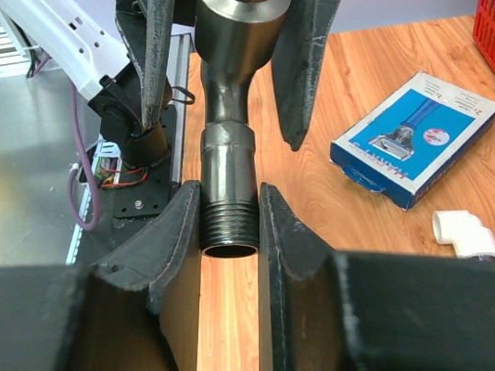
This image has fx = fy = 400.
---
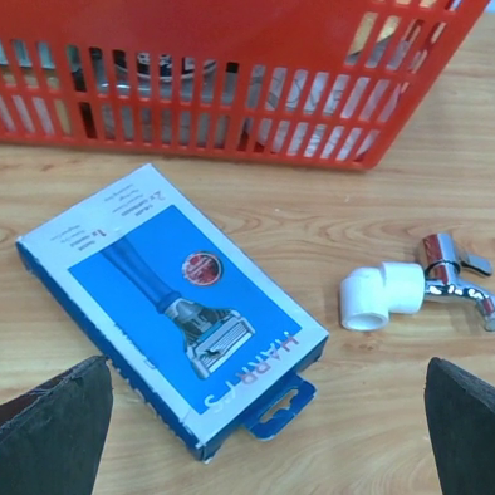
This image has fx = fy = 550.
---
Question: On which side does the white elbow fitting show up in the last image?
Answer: right

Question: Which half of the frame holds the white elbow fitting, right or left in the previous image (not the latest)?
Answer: right

